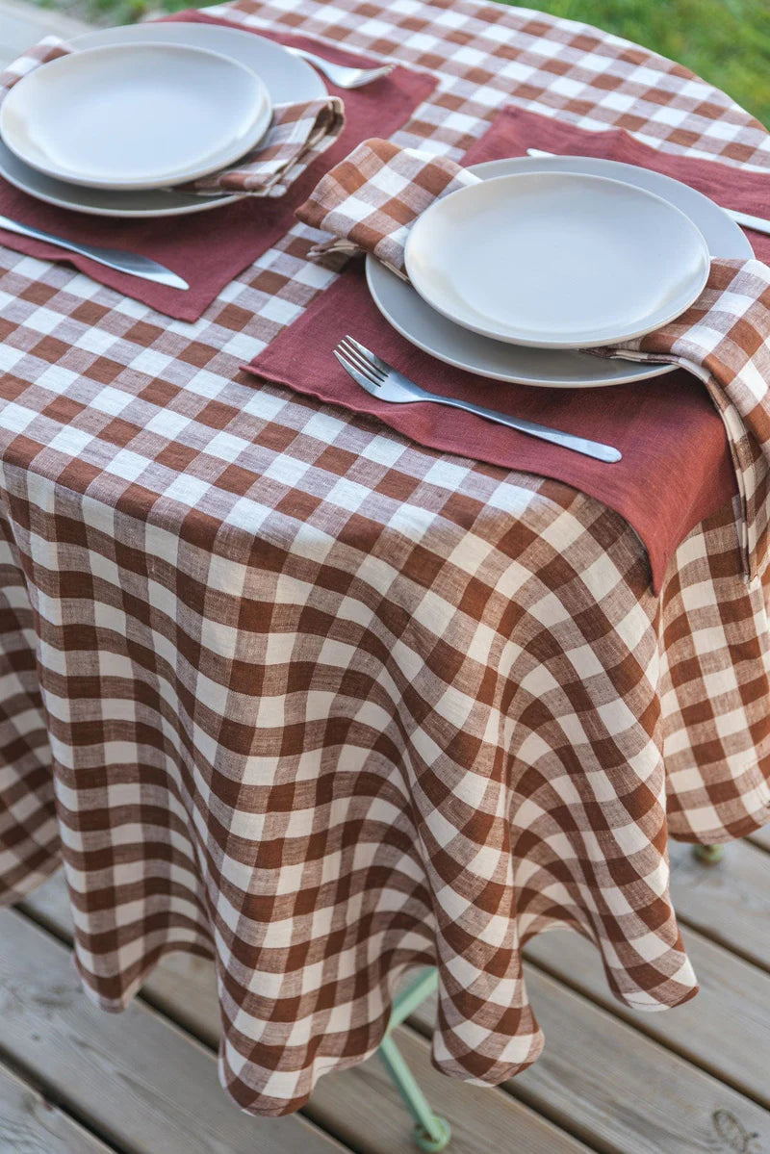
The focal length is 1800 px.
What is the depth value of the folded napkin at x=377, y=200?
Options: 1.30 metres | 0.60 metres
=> 1.30 metres
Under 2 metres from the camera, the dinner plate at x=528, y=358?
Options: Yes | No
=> Yes
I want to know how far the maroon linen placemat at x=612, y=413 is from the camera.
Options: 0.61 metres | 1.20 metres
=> 1.20 metres
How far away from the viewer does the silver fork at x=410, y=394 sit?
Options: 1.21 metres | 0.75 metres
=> 1.21 metres
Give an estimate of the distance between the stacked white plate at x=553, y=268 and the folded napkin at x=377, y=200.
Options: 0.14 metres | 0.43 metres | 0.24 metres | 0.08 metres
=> 0.14 metres
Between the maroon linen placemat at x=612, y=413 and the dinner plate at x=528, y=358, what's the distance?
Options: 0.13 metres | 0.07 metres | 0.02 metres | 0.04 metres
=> 0.07 metres
